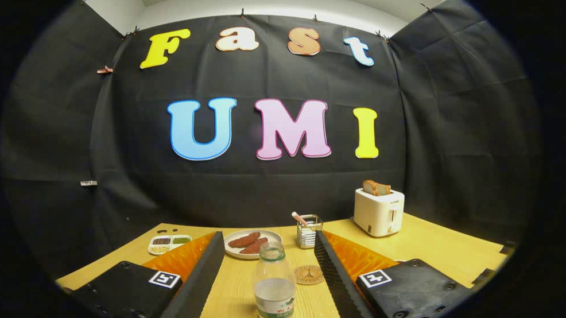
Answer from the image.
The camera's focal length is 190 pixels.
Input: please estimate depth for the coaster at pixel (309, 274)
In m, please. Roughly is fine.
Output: 0.37
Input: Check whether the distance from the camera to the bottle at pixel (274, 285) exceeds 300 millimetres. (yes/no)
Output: no
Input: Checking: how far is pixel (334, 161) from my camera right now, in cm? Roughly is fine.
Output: 85
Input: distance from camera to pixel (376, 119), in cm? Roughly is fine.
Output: 94
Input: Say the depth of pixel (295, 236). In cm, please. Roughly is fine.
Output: 64
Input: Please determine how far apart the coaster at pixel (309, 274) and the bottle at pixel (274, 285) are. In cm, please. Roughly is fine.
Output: 23
